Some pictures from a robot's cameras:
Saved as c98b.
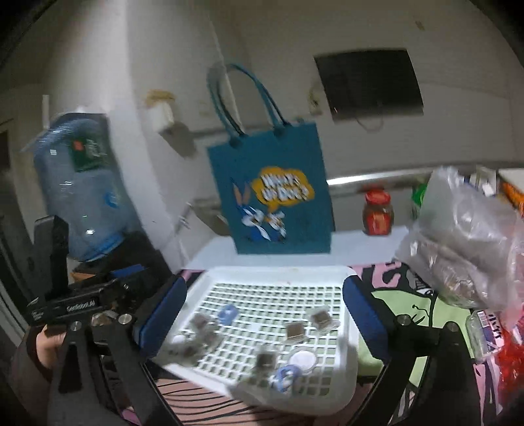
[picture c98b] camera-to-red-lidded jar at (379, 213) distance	16.5 in
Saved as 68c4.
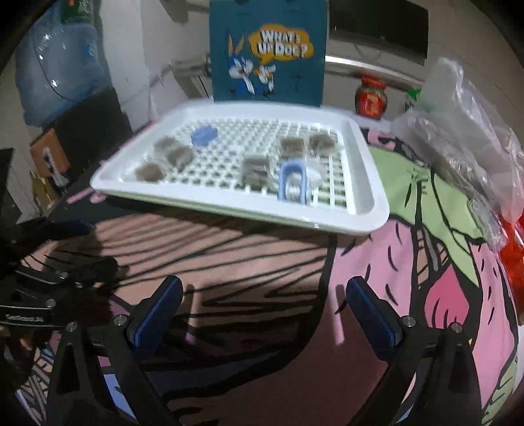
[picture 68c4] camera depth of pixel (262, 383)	3.5 in
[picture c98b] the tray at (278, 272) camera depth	14.9 in
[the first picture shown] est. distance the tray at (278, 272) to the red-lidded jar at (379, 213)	10.7 in
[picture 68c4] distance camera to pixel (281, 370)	3.7 in
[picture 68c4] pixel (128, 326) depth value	2.4 in
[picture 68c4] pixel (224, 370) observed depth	3.7 in
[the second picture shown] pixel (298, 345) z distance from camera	4.1 in
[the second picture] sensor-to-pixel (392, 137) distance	12.0 in
